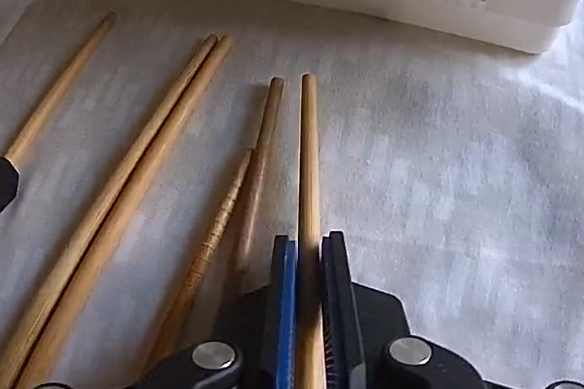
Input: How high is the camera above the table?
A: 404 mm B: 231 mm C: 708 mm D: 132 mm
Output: D
